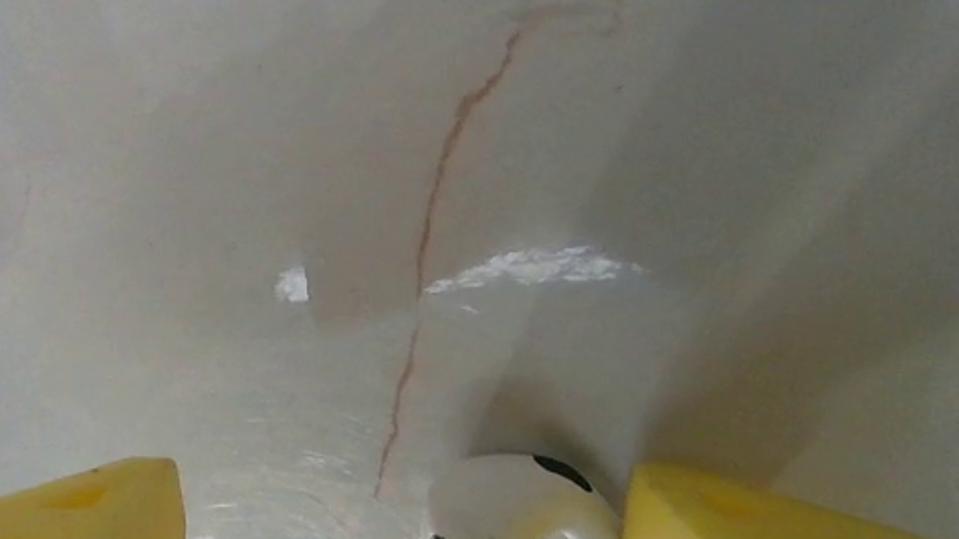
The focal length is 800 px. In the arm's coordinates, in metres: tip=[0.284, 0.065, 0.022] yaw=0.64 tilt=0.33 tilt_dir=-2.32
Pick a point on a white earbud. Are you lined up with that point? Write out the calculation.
White earbud: pixel (497, 507)
Where the gripper would land: (428, 438)
Offset right in the image ≈ 0.011 m
Offset up in the image ≈ 0.001 m
Image right, in the arm's axes = (cos(yaw), sin(yaw)) = (cos(0.64), sin(0.64)) = (0.802, 0.597)
Image up, in the arm's axes = (-sin(yaw), cos(yaw)) = (-0.597, 0.802)
Move = offset right * image right + offset up * image up = 0.011 * (0.802, 0.597) + 0.001 * (-0.597, 0.802) = (0.008, 0.007) m
New position = tip + move = (0.284, 0.065) + (0.008, 0.007) = (0.292, 0.072) m
Length of the move = sqrt(0.008^2 + 0.007^2) = 0.011 m
Lined up (within 0.02 m)? 0.011 < 0.02, so yes
